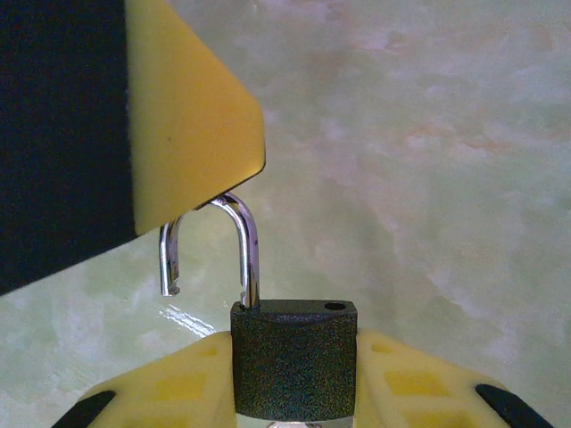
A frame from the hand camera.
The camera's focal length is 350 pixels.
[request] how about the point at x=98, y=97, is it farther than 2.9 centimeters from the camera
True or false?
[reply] True
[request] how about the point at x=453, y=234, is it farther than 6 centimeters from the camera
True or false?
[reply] True
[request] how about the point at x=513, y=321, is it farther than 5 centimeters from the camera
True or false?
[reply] True
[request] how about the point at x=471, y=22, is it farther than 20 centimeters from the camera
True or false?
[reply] False
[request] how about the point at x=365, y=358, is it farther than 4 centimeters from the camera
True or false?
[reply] True
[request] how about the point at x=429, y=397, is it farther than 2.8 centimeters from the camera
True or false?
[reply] True
